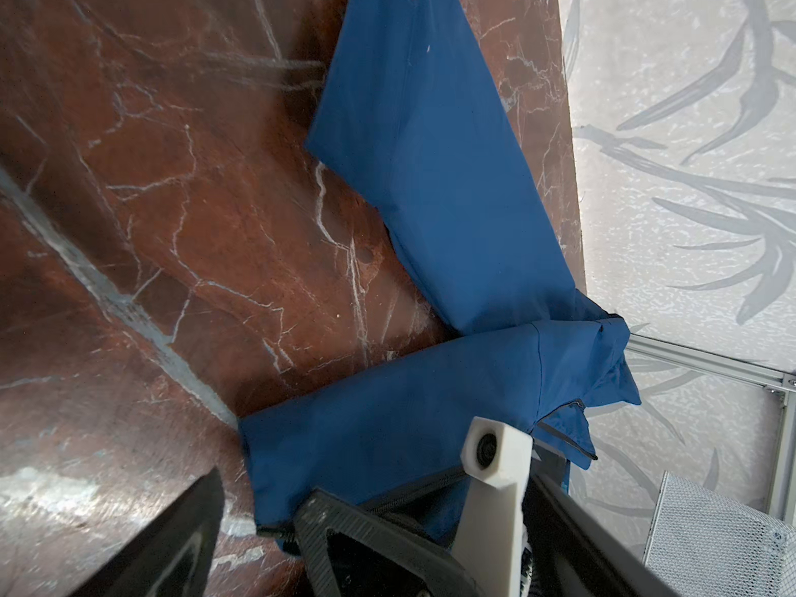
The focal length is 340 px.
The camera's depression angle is 37°.
